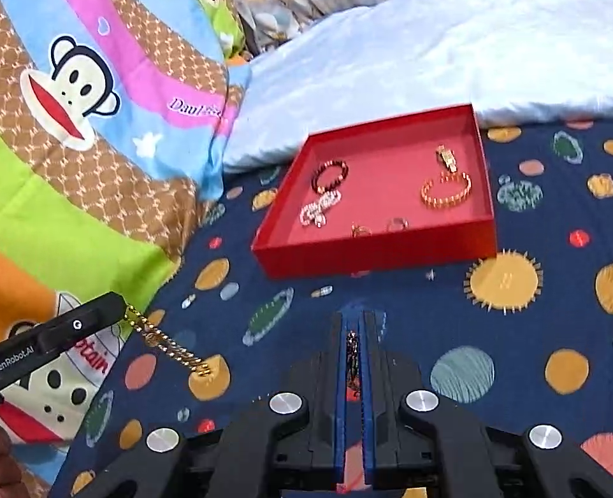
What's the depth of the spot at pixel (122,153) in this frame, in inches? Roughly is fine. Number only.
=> 24
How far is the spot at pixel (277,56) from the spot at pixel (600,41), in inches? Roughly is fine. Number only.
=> 32
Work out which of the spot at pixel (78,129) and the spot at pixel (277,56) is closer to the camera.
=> spot at pixel (78,129)
